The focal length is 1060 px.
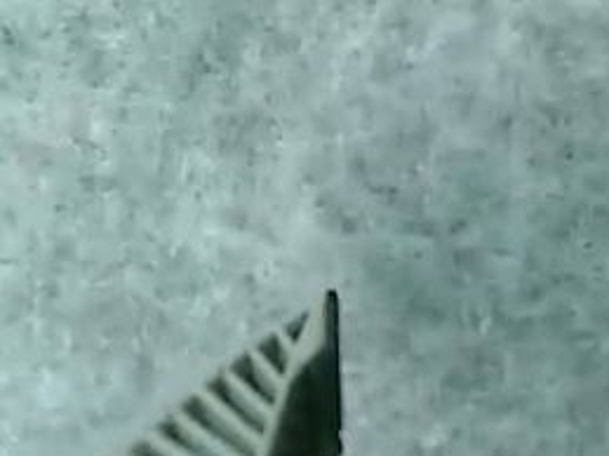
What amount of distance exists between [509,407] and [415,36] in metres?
0.052

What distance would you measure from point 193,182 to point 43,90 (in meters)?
0.025

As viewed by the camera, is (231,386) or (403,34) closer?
(231,386)

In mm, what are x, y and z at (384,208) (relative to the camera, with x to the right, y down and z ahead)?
(11, -3, 145)

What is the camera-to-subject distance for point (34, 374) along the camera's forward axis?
15.6cm

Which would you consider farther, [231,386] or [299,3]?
[299,3]

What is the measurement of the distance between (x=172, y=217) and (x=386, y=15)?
1.61 inches

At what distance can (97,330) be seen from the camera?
15.4 cm

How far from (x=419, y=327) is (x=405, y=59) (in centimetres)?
3.7

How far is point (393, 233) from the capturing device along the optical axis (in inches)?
5.71

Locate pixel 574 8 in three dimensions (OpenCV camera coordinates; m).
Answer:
(0.036, -0.030, 0.139)

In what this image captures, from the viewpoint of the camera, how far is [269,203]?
148mm

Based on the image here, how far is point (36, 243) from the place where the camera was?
155 millimetres

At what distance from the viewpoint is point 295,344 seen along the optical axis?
0.380ft

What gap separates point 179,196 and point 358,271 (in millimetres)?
27

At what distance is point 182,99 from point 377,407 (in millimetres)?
50

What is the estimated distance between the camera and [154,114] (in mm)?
151

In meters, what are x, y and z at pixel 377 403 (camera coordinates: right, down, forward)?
(0.010, 0.024, 0.146)

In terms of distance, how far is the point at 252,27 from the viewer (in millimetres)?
148

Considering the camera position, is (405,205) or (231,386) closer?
(231,386)

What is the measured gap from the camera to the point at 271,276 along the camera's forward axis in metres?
0.149
